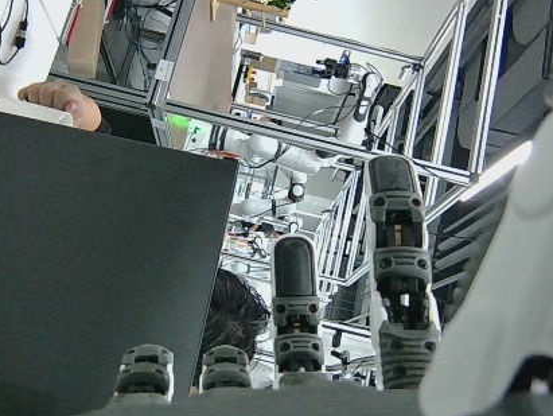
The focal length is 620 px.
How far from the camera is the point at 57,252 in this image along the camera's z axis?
485 millimetres

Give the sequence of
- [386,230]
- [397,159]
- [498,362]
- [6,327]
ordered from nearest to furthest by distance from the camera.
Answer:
1. [498,362]
2. [386,230]
3. [397,159]
4. [6,327]

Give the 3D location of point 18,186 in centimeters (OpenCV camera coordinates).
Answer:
(-20.5, -1.7, 48.9)

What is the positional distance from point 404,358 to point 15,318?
0.392 metres

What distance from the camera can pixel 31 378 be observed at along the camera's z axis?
1.565ft

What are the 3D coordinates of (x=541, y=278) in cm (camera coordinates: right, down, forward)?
(3.0, 0.8, 7.3)

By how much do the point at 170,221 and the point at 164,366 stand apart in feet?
0.972

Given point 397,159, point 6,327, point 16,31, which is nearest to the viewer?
point 397,159

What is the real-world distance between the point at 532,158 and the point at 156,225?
427mm

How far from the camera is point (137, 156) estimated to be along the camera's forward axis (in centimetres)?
49.1

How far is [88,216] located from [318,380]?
33.3 centimetres

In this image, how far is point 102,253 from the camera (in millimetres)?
485

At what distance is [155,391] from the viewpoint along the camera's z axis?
0.616ft

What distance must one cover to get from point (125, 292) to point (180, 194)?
8.8 cm

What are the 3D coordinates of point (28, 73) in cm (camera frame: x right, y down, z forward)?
(-41.7, -22.7, 104.4)

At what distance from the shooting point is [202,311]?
0.488 metres

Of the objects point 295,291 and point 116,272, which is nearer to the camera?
point 295,291

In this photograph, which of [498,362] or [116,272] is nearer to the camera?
[498,362]

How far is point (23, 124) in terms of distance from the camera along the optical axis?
19.56 inches

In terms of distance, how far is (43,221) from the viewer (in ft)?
1.596

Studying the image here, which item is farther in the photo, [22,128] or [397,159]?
[22,128]

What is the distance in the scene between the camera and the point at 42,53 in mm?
1076
